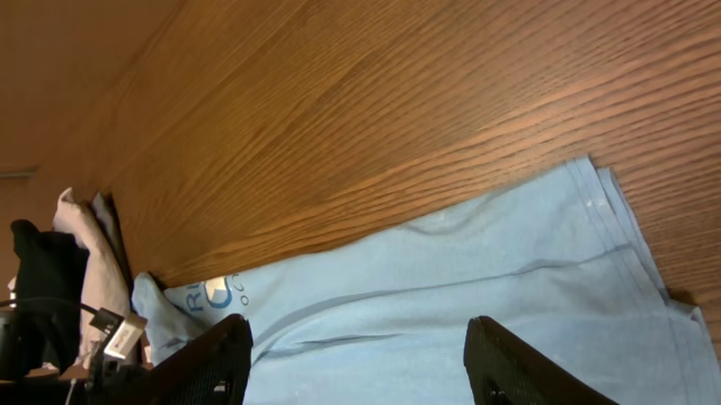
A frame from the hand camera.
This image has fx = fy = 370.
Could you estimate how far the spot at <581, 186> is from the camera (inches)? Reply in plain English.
Relative to the camera, the spot at <581, 186> sits at a depth of 10.7 in.
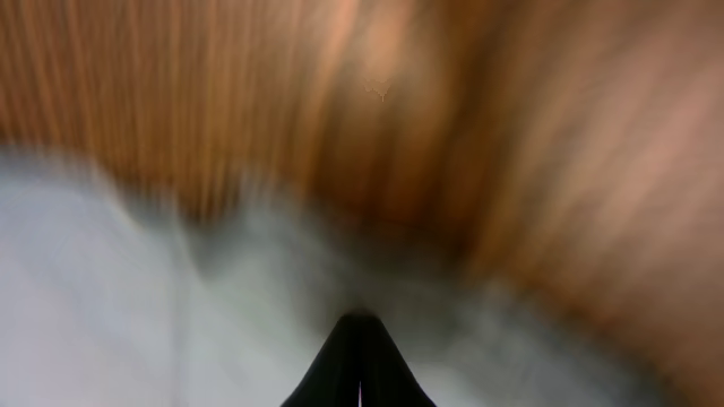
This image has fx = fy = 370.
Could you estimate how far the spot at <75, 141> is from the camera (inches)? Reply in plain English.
Relative to the camera, the spot at <75, 141> sits at a depth of 3.6 in.
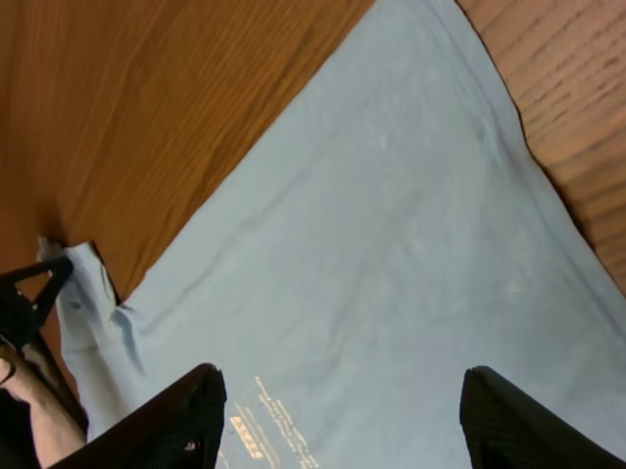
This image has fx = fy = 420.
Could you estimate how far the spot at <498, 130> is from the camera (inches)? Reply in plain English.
Relative to the camera, the spot at <498, 130> sits at a depth of 6.9 in.
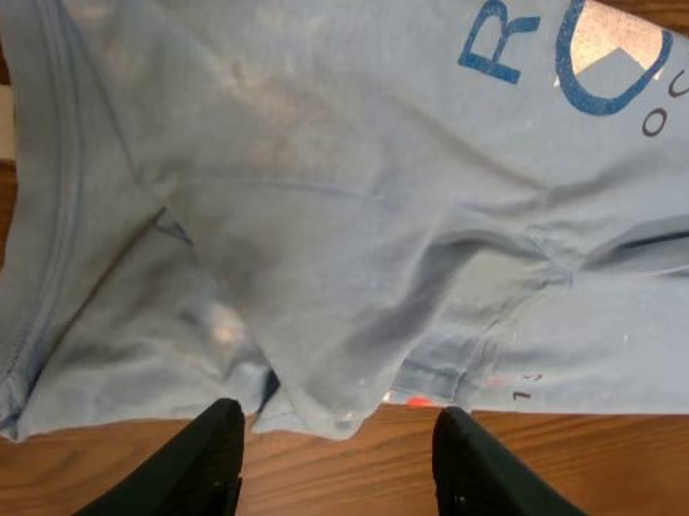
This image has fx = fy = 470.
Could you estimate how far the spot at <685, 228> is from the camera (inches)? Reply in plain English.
Relative to the camera, the spot at <685, 228> sits at a depth of 10.3 in.
